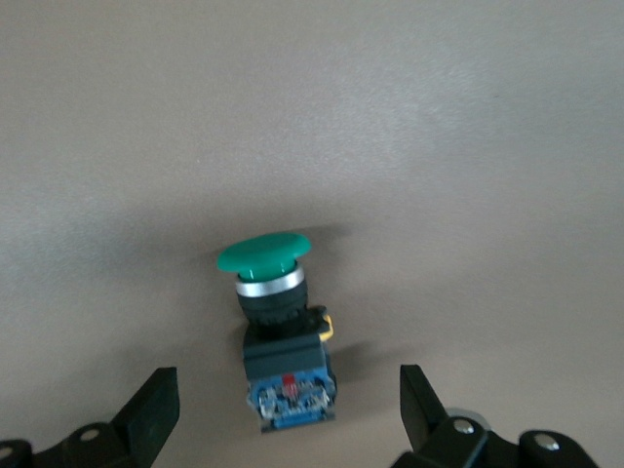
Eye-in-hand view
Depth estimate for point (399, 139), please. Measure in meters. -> around 0.165 m
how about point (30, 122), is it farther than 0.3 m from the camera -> nope
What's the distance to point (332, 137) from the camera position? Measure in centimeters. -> around 16.4 cm
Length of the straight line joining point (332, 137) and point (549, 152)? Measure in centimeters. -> around 9.8 cm
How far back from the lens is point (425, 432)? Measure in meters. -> around 0.114 m
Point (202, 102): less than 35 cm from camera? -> yep
